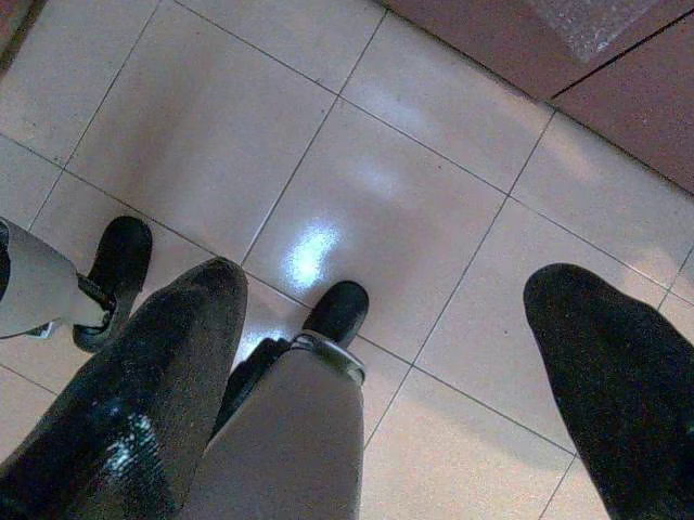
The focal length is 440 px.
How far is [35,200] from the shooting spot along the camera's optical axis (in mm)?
631

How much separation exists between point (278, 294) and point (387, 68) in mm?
372

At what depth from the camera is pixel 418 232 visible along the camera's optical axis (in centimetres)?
64.8

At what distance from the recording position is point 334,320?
25.04 inches

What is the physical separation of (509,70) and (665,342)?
61.1 centimetres

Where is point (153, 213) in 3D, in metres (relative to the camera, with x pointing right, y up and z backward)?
(-0.290, 0.056, -0.638)

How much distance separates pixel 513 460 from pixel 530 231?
356 mm

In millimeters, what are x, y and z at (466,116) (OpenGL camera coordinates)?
(175, 203, -649)

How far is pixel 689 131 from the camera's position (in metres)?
0.522

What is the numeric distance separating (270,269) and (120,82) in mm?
346

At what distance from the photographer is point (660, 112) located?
51.4 cm

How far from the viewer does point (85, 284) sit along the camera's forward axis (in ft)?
1.673

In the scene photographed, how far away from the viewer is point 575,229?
2.171 feet

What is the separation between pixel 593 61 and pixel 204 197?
53.3 centimetres

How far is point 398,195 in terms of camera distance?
0.645 meters

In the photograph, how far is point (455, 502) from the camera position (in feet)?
2.181

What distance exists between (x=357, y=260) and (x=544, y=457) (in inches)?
16.69

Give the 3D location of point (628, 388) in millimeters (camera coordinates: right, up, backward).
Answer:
(43, -21, -66)

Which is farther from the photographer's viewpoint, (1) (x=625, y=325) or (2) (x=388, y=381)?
(2) (x=388, y=381)

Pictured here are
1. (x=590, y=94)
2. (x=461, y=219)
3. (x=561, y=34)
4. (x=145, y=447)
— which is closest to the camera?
(x=145, y=447)

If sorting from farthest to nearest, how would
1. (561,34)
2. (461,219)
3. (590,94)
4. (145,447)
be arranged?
(461,219)
(590,94)
(561,34)
(145,447)

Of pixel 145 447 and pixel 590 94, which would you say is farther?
pixel 590 94
